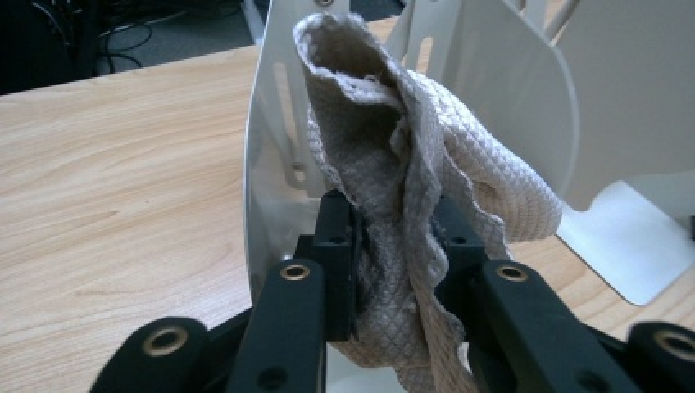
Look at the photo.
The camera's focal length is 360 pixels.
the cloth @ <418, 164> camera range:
7.9 cm
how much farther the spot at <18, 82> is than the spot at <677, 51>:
86.3 cm
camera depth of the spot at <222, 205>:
26.5 cm
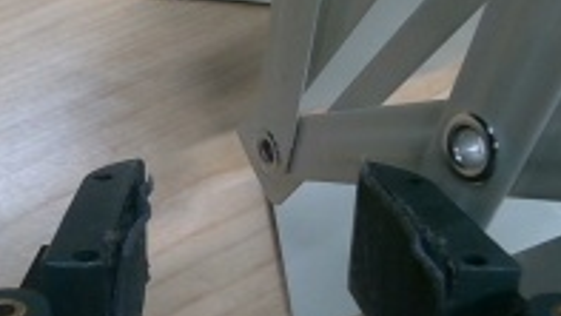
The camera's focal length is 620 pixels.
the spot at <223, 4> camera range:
20.3 cm
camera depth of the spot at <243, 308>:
16.5 cm
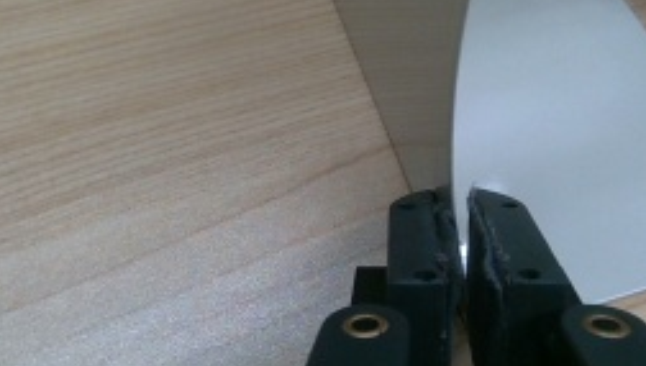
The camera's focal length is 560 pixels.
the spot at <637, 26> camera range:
15.5 cm
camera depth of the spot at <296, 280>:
11.1 cm
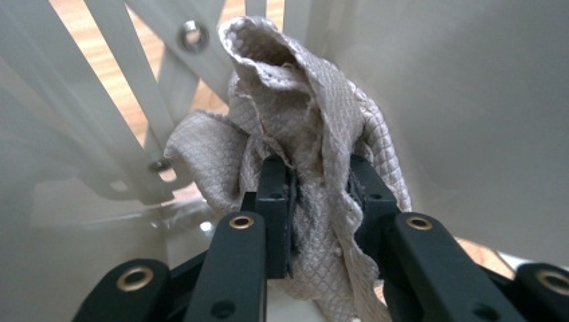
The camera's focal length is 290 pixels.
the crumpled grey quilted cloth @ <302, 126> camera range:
9.0 cm
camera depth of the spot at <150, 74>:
9.0 cm
